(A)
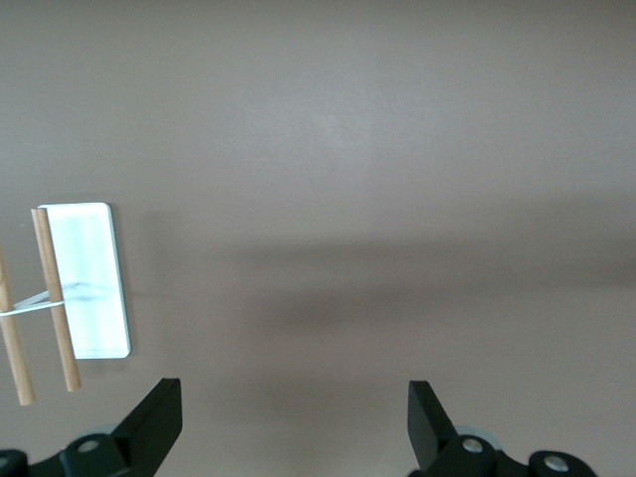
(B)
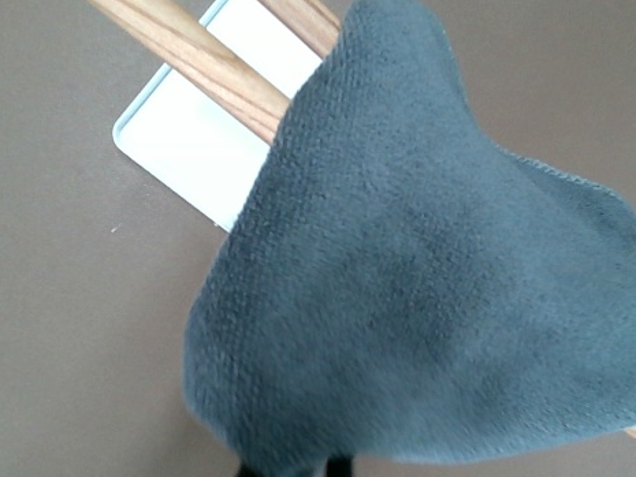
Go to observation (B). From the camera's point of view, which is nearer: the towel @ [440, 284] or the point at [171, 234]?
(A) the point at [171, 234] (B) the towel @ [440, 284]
(B) the towel @ [440, 284]
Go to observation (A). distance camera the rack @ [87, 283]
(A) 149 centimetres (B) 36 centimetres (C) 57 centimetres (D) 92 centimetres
(C) 57 centimetres
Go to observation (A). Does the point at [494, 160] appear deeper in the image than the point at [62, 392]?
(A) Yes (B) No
(B) No
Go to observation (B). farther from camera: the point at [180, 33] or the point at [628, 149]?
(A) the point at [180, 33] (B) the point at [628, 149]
(B) the point at [628, 149]
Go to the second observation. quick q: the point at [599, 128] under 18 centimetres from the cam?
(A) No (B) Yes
(A) No
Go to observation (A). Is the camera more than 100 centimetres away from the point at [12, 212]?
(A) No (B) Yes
(A) No
